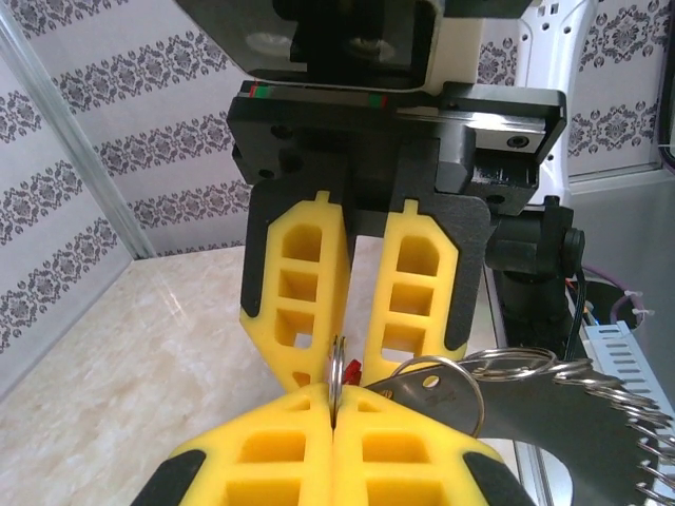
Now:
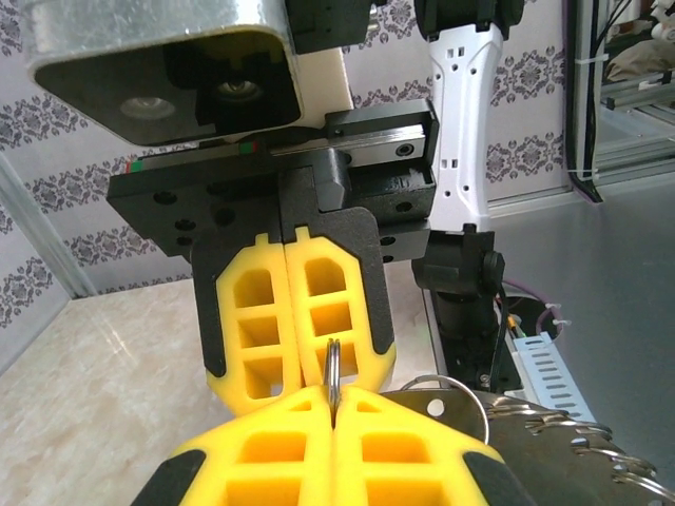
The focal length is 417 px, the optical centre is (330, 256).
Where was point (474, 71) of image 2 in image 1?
[567, 30]
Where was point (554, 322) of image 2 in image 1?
[633, 311]
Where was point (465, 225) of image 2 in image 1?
[547, 197]
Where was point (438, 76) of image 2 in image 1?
[525, 36]
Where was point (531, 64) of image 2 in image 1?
[627, 22]
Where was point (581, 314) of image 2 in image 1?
[667, 305]
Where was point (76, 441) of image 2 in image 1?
[138, 393]
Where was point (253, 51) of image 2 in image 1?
moved
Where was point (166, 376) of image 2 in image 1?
[221, 339]
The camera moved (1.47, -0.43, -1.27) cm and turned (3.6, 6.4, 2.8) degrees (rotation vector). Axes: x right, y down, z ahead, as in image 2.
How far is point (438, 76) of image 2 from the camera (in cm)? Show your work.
In image 1: (525, 36)
Lens distortion: small
Without the rotation = (525, 36) rotated by (-3.6, -6.4, -2.8) degrees = (457, 69)
Disparity in x = 457 - 438 = 19 px
Pixels from centre = 457 - 330 = 127 px
Depth = (focal length * move right - pixels from centre * move ahead) / disparity = (417 * 1.47 - 127 * (-1.27)) / 19 = (612.99 - (-161.29)) / 19 = 774.28 / 19 = 40.8 cm
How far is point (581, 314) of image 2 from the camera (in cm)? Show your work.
In image 1: (667, 305)
Lens distortion: small
Without the rotation = (667, 305) rotated by (-3.6, -6.4, -2.8) degrees = (601, 313)
Disparity in x = 601 - 581 = 20 px
Pixels from centre = 601 - 330 = 271 px
Depth = (focal length * move right - pixels from centre * move ahead) / disparity = (417 * 1.47 - 271 * (-1.27)) / 20 = (612.99 - (-344.17)) / 20 = 957.16 / 20 = 47.9 cm
